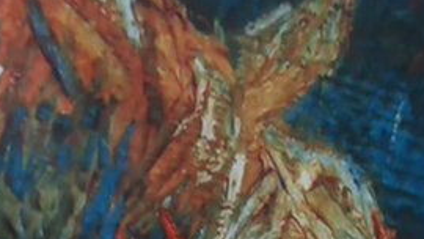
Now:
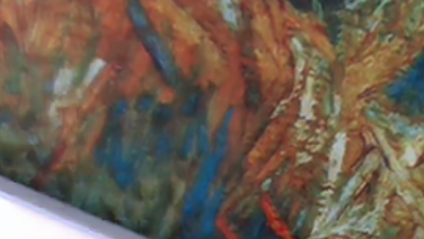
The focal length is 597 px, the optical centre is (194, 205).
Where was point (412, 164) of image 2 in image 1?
[307, 187]
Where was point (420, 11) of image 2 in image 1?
[315, 41]
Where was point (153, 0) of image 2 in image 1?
[55, 11]
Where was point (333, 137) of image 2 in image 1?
[233, 158]
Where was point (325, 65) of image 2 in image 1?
[226, 87]
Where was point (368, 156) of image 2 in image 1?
[265, 178]
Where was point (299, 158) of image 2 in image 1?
[199, 177]
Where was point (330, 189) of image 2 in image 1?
[229, 209]
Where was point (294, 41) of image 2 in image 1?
[196, 62]
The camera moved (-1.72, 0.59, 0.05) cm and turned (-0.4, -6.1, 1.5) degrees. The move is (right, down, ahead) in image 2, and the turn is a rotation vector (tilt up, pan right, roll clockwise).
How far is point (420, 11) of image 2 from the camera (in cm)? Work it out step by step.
Match in image 1: (315, 41)
Lens distortion: small
Without the rotation = (315, 41) rotated by (0.4, 6.1, -1.5) degrees = (379, 28)
Disparity in x = 379 − 420 = -41 px
Pixels from centre = 379 − 194 = 185 px
Depth = (focal length × move right − pixels from centre × move ahead) / disparity = (597 × (-1.72) − 185 × 0.05) / (-41) = (-1026.84 − 9.25) / (-41) = -1036.09 / (-41) = 25.3 cm
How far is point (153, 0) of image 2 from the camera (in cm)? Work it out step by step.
Match in image 1: (55, 11)
Lens distortion: too large to triangulate
Depth by eye ≈ 29.2 cm
